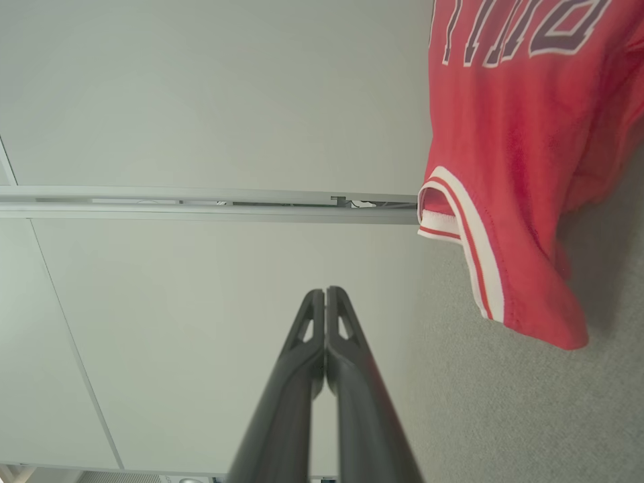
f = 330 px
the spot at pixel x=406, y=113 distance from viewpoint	28.7 inches
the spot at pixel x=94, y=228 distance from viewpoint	30.7 inches
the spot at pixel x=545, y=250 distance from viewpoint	6.5 inches
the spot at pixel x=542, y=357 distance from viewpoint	8.2 inches
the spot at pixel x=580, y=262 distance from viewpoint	7.5 inches
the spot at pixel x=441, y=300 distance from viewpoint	14.9 inches
